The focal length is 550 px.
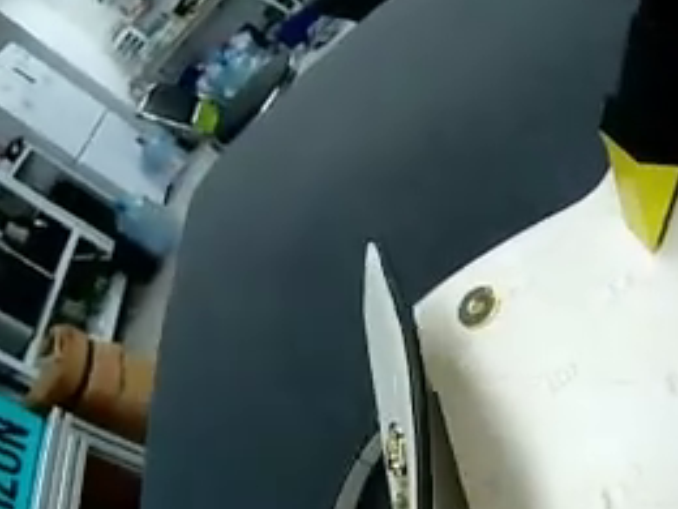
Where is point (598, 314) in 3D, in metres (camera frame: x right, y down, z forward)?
(0.091, 0.019, 0.179)

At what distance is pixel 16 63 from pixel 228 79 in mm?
2222

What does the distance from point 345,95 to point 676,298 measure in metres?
0.44

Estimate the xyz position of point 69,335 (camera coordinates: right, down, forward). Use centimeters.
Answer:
(-52.5, 13.4, 96.9)

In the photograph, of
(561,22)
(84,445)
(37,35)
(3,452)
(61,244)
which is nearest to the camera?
(561,22)

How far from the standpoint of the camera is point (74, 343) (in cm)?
96.4

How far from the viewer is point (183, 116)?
5.532 ft

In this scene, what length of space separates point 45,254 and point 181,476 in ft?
11.84

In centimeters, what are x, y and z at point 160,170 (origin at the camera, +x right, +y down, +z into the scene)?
(-155.7, -75.5, 461.5)

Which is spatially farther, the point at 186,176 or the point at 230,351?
the point at 186,176

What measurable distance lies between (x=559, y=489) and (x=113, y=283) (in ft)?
13.19

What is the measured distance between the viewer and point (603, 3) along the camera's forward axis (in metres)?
0.33

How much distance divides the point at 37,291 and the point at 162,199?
152.5 cm

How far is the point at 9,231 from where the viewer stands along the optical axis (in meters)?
3.36

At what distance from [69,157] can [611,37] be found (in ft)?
14.61

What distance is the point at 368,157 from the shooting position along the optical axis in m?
0.43

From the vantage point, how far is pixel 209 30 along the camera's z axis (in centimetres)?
471.4

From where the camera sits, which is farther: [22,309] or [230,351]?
[22,309]

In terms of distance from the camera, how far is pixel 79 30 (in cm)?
483.6

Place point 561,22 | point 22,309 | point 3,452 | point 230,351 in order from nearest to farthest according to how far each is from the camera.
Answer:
point 561,22, point 230,351, point 3,452, point 22,309

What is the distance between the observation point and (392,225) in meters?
0.35

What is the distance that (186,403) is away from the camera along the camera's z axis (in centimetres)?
44.5

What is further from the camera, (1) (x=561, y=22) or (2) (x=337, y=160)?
(2) (x=337, y=160)
